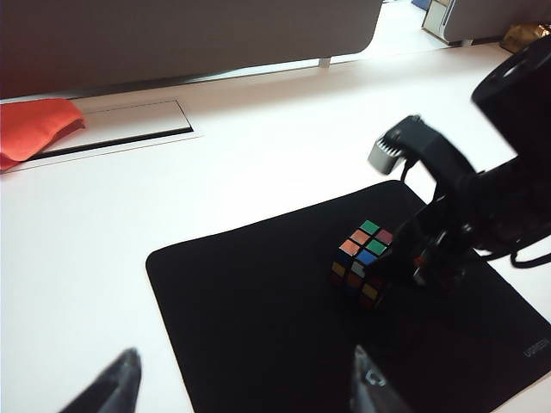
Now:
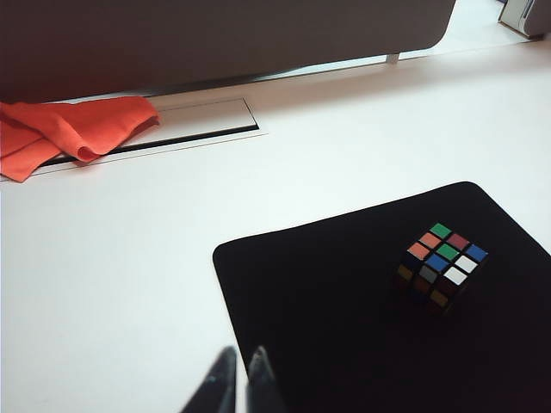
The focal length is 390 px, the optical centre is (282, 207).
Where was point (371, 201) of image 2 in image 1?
[306, 202]
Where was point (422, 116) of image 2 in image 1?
[353, 118]
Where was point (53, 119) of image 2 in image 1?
out of view
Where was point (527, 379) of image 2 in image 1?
[451, 363]
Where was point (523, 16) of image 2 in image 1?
[442, 24]
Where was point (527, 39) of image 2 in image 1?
[447, 45]
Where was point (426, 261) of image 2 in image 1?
[357, 257]
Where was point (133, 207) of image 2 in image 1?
[57, 217]
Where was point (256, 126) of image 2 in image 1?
[190, 129]
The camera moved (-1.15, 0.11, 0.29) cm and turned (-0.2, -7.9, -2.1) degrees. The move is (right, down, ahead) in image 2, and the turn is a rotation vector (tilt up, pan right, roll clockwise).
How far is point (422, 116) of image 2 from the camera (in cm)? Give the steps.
Match in image 1: (353, 118)
Lens distortion: small
With the camera's turn undone = (353, 118) rotated by (0.2, 7.9, 2.1) degrees = (414, 117)
Shift in x = 414 - 422 = -8 px, too small to triangulate
Depth by eye ≈ 64.5 cm
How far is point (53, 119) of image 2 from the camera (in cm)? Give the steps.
Match in image 1: out of view, so can't triangulate
Depth by eye ≈ 53.8 cm
